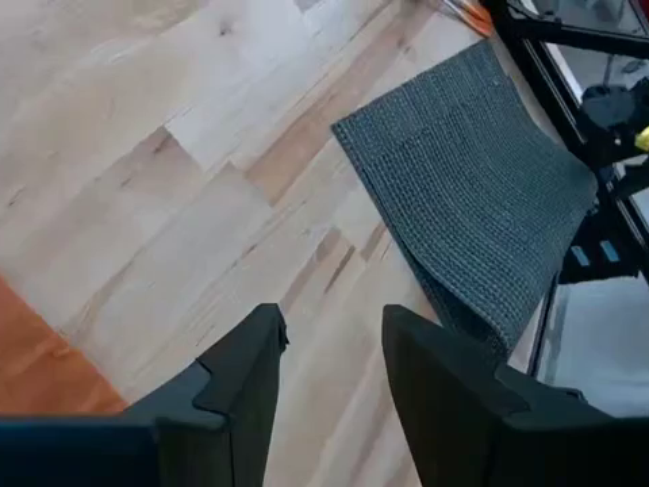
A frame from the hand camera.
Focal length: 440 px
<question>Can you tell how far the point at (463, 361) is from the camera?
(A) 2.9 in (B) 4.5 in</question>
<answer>(A)</answer>
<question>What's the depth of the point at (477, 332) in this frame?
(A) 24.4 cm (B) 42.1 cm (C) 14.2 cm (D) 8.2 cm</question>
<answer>(B)</answer>
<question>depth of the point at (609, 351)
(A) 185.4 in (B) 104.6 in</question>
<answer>(B)</answer>
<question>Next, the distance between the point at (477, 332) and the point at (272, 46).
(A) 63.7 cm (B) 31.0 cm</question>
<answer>(B)</answer>
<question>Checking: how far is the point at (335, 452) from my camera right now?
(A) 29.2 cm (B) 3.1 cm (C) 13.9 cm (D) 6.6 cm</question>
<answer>(A)</answer>
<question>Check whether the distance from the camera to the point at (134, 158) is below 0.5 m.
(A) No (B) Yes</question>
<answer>(B)</answer>
